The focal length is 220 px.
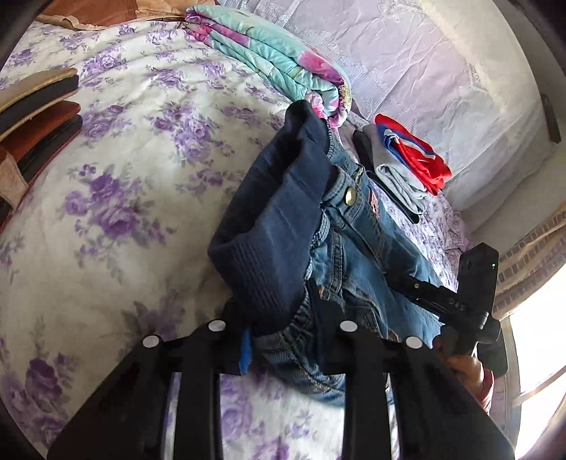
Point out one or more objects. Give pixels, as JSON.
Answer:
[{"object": "jeans", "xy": [340, 226]}]

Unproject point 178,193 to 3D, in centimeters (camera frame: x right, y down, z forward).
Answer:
(-5.8, -2.2, 11.3)

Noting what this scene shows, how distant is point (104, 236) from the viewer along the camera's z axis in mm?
73

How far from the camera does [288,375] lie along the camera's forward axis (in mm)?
86

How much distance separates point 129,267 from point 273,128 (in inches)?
8.98

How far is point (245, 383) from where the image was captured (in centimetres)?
8.1

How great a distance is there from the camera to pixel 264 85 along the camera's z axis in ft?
1.068

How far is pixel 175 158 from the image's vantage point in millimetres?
124

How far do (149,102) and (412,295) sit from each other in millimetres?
310

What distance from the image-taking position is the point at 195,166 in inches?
5.24

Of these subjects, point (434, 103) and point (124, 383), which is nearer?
point (124, 383)

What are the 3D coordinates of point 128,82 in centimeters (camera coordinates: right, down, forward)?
(-13.6, -13.3, 12.3)

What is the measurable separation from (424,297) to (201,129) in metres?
0.268

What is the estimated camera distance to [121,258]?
74mm

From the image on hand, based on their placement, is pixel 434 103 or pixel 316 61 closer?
pixel 316 61

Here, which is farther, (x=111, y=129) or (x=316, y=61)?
(x=316, y=61)

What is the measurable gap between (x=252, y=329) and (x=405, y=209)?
1.845ft

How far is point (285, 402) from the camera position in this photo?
0.280 ft
